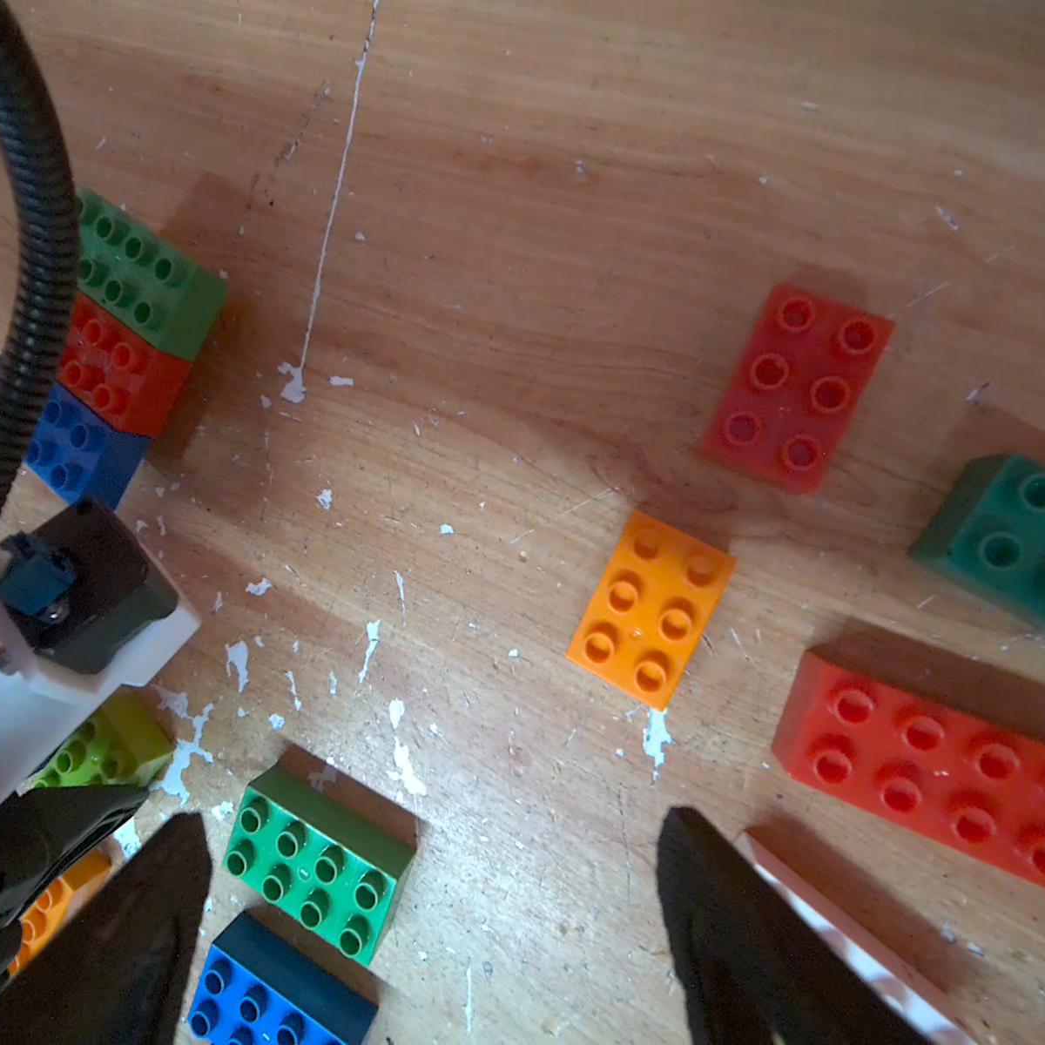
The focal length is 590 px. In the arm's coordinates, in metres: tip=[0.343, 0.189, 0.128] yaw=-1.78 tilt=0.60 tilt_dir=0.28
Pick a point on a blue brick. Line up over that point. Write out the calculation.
Blue brick: pixel (84, 455)
Spot straight below the gripper: (539, 689)
Offset right in the picture ≈ -0.161 m
Offset up in the picture ≈ 0.075 m
Picture right, in the arm's axes = (cos(yaw), sin(yaw)) = (cos(-1.78), sin(-1.78)) = (-0.208, -0.978)
Picture up, in the arm's axes = (-sin(yaw), cos(yaw)) = (0.978, -0.208)
Move = offset right × picture right + offset up × picture up = -0.161 × (-0.208, -0.978) + 0.075 × (0.978, -0.208) = (0.107, 0.142) m
Target = tip + move = (0.343, 0.189) + (0.107, 0.142) = (0.450, 0.331) m
Distance to move = √(0.107² + 0.142²) = 0.178 m
Lined up before the move (within 0.02 m)? 0.178 ≥ 0.02, so no
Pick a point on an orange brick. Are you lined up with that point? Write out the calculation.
Orange brick: pixel (653, 603)
Spot straight below the gripper: (539, 689)
Offset right in the picture ≈ 0.037 m
Offset up in the picture ≈ 0.030 m
Picture right, in the arm's axes = (cos(yaw), sin(yaw)) = (cos(-1.78), sin(-1.78)) = (-0.208, -0.978)
Picture up, in the arm's axes = (-sin(yaw), cos(yaw)) = (0.978, -0.208)
Move = offset right × picture right + offset up × picture up = 0.037 × (-0.208, -0.978) + 0.030 × (0.978, -0.208) = (0.022, -0.042) m
Target = tip + move = (0.343, 0.189) + (0.022, -0.042) = (0.365, 0.147) m
Distance to move = √(0.022² + (-0.042)²) = 0.047 m
Lined up (within 0.02 m)? 0.047 ≥ 0.02, so no
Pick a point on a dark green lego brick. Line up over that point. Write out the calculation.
Dark green lego brick: pixel (153, 288)
Spot straight below the gripper: (539, 689)
Offset right in the picture ≈ -0.132 m
Offset up in the picture ≈ 0.130 m
Picture right, in the arm's axes = (cos(yaw), sin(yaw)) = (cos(-1.78), sin(-1.78)) = (-0.208, -0.978)
Picture up, in the arm's axes = (-sin(yaw), cos(yaw)) = (0.978, -0.208)
Move = offset right × picture right + offset up × picture up = -0.132 × (-0.208, -0.978) + 0.130 × (0.978, -0.208) = (0.155, 0.102) m
Target = tip + move = (0.343, 0.189) + (0.155, 0.102) = (0.498, 0.291) m
Distance to move = √(0.155² + 0.102²) = 0.186 m
Lined up before the move (within 0.02 m)? 0.186 ≥ 0.02, so no
